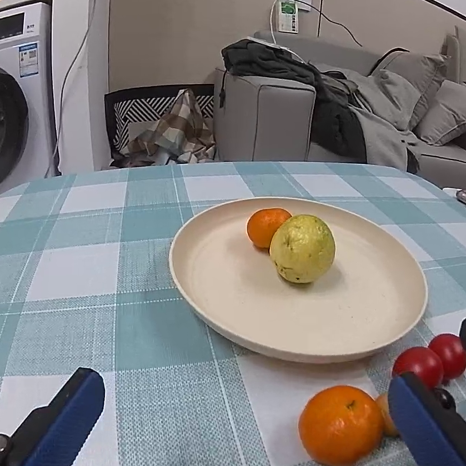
Does the yellow-green round fruit located at [302, 246] have a width below 10 cm?
[A] No [B] Yes
Answer: [B] Yes
The orange located at [339, 424] remains still. In the picture, must the plate located at [370, 299] travel down or up to get to it?
[A] up [B] down
Answer: [B] down
Relative to where the yellow-green round fruit located at [302, 246] is, is the orange located at [339, 424] farther from the lens or closer to it?
[A] closer [B] farther
Answer: [A] closer
On the screen, which way vertically is the orange located at [339, 424] from the yellow-green round fruit located at [302, 246]? Up or down?
[A] down [B] up
Answer: [A] down
To reach the plate located at [370, 299], which is stationary, would the orange located at [339, 424] move closer to the camera or farther from the camera?
[A] farther [B] closer
Answer: [A] farther
